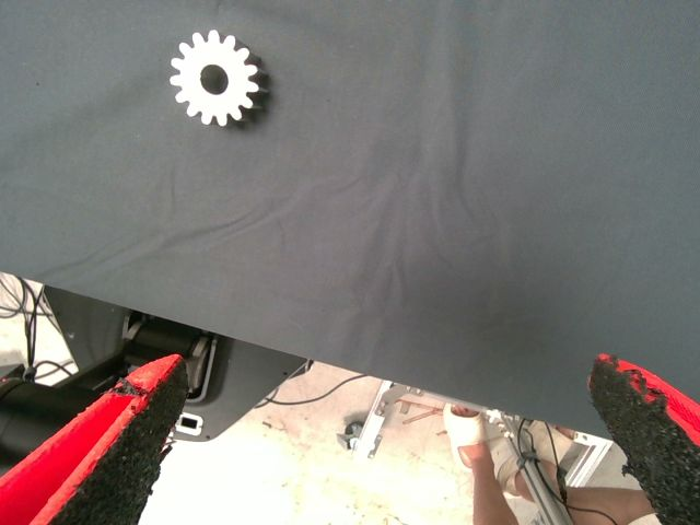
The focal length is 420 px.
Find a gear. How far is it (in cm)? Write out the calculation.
Pixel: (214, 73)
Edge pixels: (196, 113), (234, 37)
Size in pixels = sqrt((234 - 196)^2 + (113 - 37)^2) = 85 px
True size: about 5.0 cm
Distance from the camera = focal length * true size / size in pixels = 420 * 5.0 / 85 = 24.7 cm
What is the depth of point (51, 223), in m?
0.286
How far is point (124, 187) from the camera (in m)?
0.283
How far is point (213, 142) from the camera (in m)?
0.278
